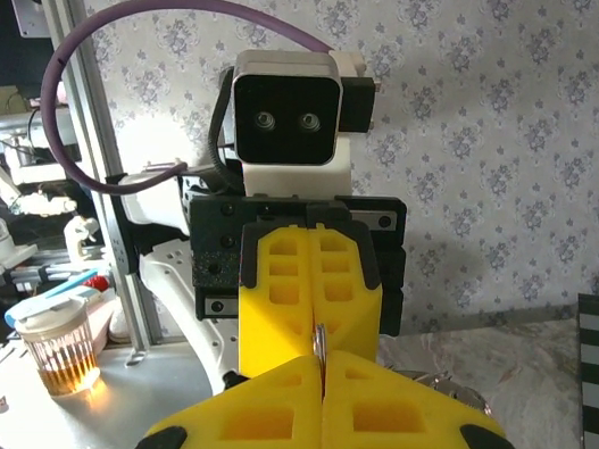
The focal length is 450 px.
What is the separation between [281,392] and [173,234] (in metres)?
0.490

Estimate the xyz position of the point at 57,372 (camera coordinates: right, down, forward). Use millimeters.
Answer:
(-351, 214, 661)

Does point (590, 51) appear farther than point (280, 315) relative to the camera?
Yes

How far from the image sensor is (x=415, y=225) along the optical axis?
0.713m

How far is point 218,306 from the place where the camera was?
0.223 m

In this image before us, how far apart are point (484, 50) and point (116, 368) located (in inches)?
29.44

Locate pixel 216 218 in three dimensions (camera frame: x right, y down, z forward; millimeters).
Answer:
(-37, -3, 199)

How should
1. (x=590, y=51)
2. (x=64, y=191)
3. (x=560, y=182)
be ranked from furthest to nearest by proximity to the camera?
(x=64, y=191) → (x=560, y=182) → (x=590, y=51)

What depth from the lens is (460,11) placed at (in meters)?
0.609

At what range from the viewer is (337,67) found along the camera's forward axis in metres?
0.176

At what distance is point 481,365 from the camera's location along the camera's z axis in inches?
24.39

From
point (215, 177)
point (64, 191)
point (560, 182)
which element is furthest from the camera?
point (64, 191)

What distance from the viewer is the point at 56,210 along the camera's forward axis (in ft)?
3.698

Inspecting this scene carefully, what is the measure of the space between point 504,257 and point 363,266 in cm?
64.5

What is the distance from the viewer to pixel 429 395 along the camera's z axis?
73 millimetres

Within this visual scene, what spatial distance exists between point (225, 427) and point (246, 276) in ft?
0.297

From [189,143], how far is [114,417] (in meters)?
0.400

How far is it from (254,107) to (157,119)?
0.552m

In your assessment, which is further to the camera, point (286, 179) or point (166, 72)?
point (166, 72)

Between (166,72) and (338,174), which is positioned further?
(166,72)

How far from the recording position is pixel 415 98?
2.132 feet

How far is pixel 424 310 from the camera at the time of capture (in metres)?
0.762

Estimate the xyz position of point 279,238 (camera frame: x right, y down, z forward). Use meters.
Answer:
(-0.008, 0.005, 0.174)
